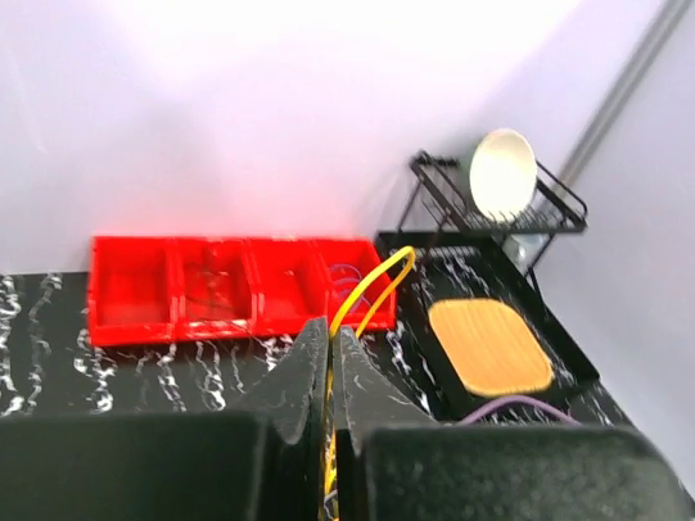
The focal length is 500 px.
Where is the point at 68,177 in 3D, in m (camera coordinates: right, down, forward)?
(-0.396, -0.118, 0.703)

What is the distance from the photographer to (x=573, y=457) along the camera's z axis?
0.111 ft

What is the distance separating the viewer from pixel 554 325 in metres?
0.95

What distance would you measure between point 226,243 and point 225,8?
0.37 metres

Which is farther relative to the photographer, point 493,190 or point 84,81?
point 493,190

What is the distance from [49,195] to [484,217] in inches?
26.54

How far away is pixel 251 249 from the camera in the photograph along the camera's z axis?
2.811 ft

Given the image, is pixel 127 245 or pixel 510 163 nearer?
pixel 127 245

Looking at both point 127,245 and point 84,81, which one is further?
point 127,245

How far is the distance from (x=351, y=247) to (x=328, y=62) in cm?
34.9

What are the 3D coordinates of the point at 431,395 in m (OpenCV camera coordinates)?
(0.015, 0.025, 0.090)

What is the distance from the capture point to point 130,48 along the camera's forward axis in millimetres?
618

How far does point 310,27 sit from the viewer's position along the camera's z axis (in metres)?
0.68

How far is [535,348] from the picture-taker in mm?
881

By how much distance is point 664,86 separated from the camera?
0.88 metres

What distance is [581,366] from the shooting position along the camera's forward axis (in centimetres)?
89.5

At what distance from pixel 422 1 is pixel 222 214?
447 mm

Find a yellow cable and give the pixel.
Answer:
[356,294]
